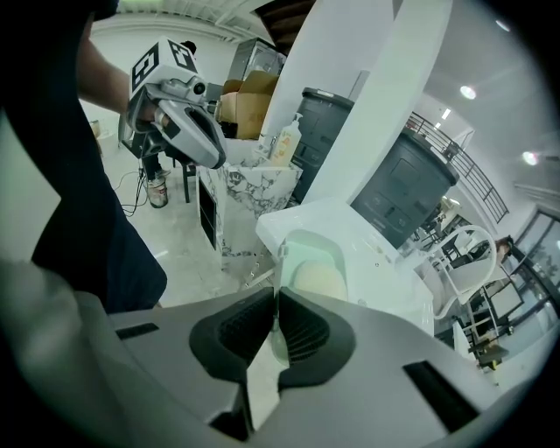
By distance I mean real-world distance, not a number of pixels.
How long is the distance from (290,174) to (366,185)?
1.635 feet

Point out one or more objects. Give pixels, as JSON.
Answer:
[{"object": "soap dish", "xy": [317, 263]}]

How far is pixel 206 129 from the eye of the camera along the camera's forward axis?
0.139m

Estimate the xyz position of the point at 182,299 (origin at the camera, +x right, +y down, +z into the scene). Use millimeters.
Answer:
(-656, 519, 693)

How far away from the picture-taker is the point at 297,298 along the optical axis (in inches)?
3.36

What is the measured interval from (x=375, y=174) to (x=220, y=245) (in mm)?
1037

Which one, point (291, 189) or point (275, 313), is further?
point (291, 189)

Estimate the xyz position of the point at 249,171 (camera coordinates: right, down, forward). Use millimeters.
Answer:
(-119, -200, 489)

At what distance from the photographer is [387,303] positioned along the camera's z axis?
1.320ft

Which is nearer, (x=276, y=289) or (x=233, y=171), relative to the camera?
(x=276, y=289)

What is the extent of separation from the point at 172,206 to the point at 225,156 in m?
1.454

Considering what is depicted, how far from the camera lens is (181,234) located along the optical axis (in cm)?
100.4

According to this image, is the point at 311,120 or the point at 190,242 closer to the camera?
the point at 311,120

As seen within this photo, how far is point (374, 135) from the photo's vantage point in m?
0.429

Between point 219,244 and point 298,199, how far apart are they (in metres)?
0.766

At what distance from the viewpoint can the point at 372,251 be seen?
0.473m

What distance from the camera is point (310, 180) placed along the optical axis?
3.435 feet

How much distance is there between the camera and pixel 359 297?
1.318 feet
